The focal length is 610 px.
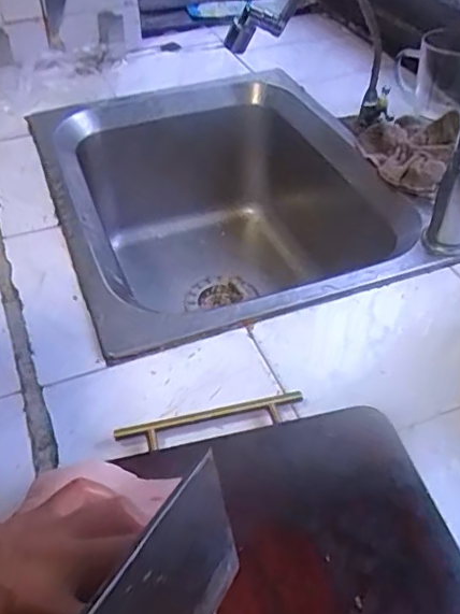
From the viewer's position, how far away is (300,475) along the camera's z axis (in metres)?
0.424

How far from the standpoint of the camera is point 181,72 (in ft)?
3.145

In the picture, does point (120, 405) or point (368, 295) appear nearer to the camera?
point (120, 405)

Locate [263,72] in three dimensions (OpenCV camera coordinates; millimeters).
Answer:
(52, -363, 931)

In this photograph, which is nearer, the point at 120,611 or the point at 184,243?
the point at 120,611

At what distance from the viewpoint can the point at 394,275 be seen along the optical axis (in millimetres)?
603

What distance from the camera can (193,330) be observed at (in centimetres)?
55.4

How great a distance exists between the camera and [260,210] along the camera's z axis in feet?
3.191

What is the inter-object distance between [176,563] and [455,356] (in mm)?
373

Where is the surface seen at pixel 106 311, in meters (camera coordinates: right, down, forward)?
(-0.116, 0.004, 0.568)

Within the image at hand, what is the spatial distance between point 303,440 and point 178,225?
61.5cm

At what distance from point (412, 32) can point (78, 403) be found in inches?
28.39

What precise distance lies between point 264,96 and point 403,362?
1.735 feet

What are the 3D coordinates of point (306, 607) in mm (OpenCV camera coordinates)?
(45, 177, 364)

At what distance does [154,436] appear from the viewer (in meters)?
0.464

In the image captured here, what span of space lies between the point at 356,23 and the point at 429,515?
2.648 feet

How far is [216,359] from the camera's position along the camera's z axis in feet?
1.741

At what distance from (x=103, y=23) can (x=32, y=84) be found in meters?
0.161

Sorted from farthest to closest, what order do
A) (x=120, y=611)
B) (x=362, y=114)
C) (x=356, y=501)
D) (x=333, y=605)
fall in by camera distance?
1. (x=362, y=114)
2. (x=356, y=501)
3. (x=333, y=605)
4. (x=120, y=611)

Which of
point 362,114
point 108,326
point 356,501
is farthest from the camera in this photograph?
point 362,114

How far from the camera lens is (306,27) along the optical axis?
3.534 feet

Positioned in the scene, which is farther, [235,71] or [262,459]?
[235,71]

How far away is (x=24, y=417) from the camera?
49.1 cm
